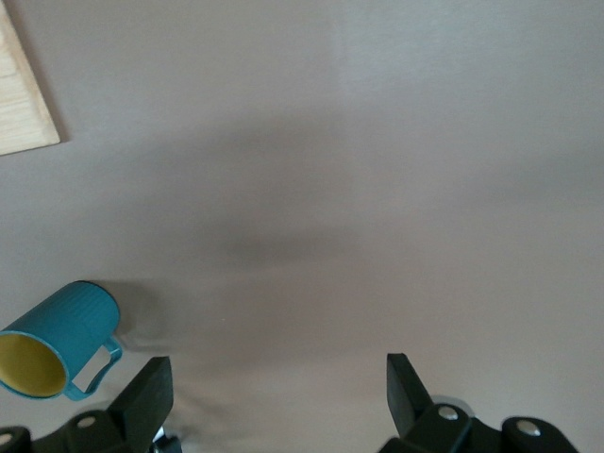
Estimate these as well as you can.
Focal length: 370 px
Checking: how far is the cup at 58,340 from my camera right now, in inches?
13.3 in
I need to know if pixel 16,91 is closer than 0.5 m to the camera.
yes
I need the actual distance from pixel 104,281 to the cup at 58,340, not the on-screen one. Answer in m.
0.090 m
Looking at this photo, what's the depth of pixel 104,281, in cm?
41.7 cm
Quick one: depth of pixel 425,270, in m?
0.380 m
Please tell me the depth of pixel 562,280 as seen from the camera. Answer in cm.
37.1 cm
